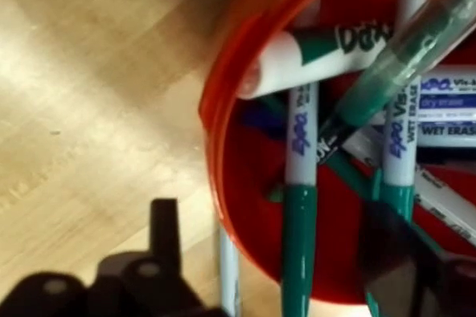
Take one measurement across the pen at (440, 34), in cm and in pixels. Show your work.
Real size ≈ 1.4 cm
Opposite edges: (417, 12), (453, 47)
Apparent size = √((453 - 417)² + (47 - 12)²) = 50 px
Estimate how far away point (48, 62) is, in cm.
22.9
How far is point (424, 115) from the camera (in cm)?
20.4
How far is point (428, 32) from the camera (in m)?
0.162
